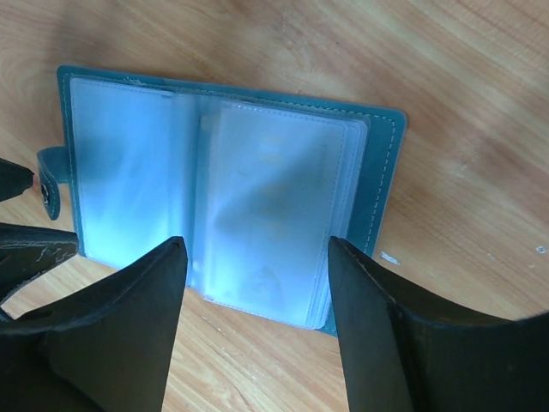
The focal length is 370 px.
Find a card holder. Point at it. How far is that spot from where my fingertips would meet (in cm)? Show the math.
Where the fingertips would meet: at (241, 248), depth ≈ 14.9 cm
Card holder: at (240, 169), depth ≈ 15.4 cm
Forward = object depth - fingertip depth = 15.4 - 14.9 = 0.5 cm
Right of the fingertips ≈ -0.1 cm
Down from the fingertips ≈ -3.2 cm
Total distance = sqrt(forward^2 + right^2 + down^2) = sqrt(0.5^2 + (-0.1)^2 + (-3.2)^2) = 3.2 cm
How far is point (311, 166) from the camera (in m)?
0.144
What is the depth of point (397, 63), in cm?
13.2
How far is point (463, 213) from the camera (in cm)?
14.0
